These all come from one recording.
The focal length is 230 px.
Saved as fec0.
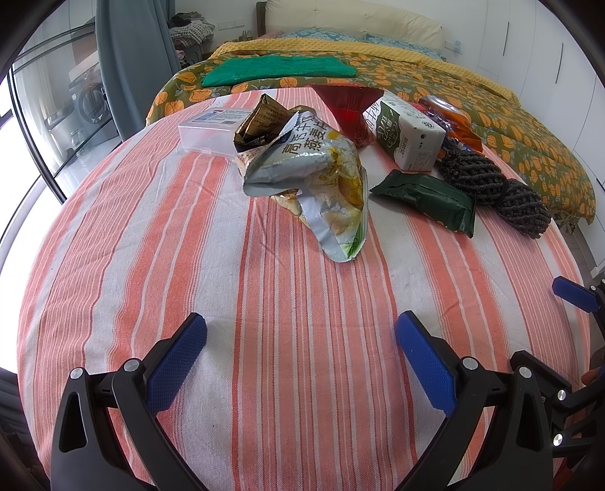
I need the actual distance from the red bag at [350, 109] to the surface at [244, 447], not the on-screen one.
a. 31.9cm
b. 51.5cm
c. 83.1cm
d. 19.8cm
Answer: d.
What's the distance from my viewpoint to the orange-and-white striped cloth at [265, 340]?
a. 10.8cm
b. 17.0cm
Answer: a.
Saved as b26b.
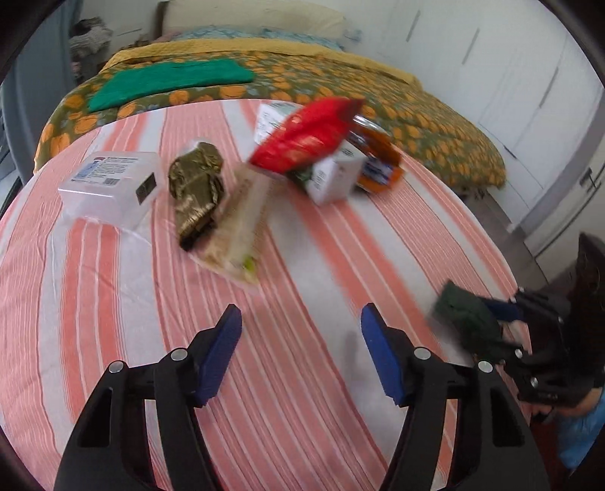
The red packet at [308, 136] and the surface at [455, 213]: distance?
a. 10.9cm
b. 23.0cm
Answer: b.
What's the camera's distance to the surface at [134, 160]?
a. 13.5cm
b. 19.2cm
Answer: a.
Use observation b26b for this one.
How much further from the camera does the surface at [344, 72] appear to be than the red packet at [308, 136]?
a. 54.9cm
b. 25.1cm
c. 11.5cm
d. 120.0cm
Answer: a.
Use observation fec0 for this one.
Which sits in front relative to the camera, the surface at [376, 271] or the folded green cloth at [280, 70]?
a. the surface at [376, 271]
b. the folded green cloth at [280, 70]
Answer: a.
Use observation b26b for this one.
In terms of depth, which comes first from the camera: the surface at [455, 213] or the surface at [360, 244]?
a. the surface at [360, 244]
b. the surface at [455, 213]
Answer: a.
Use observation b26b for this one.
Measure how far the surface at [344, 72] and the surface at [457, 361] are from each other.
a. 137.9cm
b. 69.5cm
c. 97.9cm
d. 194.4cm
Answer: c.
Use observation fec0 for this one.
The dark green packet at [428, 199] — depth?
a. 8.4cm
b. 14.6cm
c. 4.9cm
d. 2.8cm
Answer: b.
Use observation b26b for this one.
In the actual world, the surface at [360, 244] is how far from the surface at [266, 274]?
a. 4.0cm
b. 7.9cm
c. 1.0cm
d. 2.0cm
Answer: b.
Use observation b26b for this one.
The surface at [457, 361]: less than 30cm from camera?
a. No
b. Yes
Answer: b.
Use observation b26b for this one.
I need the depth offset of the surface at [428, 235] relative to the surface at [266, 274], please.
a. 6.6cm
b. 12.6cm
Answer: a.
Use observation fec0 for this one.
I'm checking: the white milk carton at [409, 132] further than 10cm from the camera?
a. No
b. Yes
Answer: b.
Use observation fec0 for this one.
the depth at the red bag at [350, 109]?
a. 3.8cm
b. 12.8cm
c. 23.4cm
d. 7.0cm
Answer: b.
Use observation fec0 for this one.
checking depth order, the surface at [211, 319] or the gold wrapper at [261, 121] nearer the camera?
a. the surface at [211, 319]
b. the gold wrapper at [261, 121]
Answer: a.
